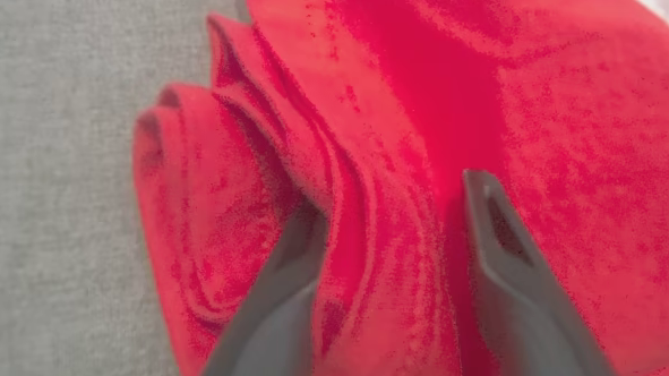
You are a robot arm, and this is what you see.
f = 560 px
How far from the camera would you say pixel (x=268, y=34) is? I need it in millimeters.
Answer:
Approx. 102 millimeters.
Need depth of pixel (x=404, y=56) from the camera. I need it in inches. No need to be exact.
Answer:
Approx. 4 inches.
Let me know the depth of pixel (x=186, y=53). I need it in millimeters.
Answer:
Approx. 133 millimeters.
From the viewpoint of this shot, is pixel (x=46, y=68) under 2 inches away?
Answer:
No.
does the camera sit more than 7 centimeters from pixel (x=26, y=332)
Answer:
Yes.
